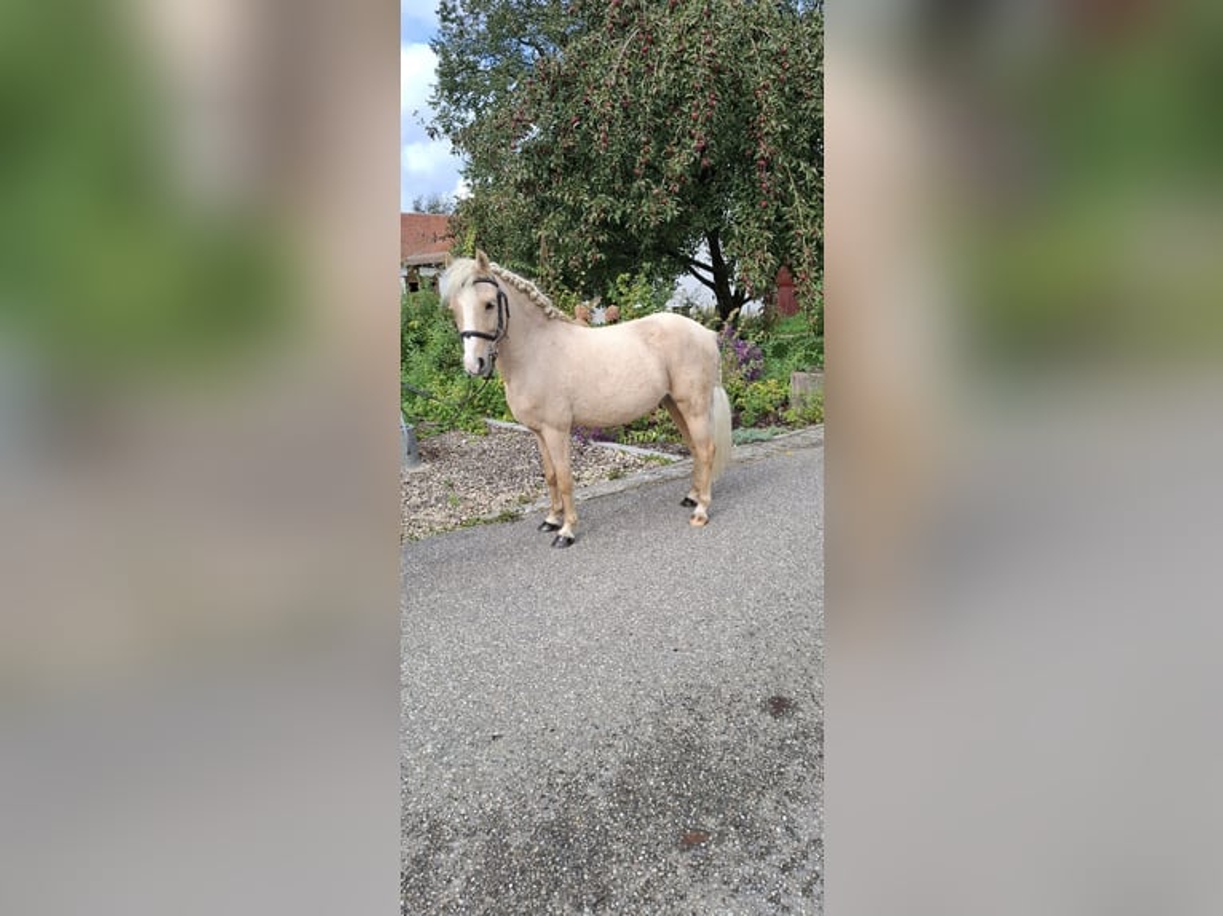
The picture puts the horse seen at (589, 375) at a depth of 3.6 m.
